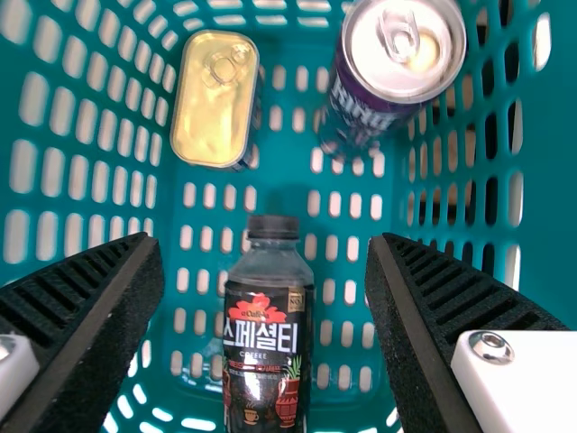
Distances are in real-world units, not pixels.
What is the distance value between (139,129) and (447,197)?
22.0 cm

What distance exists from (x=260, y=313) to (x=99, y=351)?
0.16 m

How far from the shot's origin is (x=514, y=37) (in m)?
0.17

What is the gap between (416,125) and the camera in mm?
263

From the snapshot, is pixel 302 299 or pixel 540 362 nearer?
pixel 540 362

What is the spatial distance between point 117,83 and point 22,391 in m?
0.22

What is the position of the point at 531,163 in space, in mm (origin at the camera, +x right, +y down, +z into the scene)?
(104, -20, 149)

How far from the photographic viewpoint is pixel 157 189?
28.5cm

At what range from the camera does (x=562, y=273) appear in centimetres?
13.2

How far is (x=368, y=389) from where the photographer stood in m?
0.30

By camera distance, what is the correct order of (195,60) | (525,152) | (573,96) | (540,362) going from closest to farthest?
(540,362) < (573,96) < (525,152) < (195,60)

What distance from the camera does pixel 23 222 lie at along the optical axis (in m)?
0.17

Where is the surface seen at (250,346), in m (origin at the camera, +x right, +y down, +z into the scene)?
(-0.026, 0.091, 0.235)

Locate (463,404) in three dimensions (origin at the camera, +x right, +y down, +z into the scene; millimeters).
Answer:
(31, 34, 61)

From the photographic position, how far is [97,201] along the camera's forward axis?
0.727 feet

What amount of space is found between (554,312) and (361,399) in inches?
8.08

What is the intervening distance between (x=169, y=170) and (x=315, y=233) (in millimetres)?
136

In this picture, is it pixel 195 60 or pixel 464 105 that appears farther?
pixel 195 60

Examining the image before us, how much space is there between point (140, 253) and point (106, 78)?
17.0 centimetres

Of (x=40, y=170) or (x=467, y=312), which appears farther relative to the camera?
(x=40, y=170)

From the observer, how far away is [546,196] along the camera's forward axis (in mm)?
140

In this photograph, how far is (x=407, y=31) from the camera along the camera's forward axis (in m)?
0.16

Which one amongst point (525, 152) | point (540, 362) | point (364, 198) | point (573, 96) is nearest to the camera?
point (540, 362)
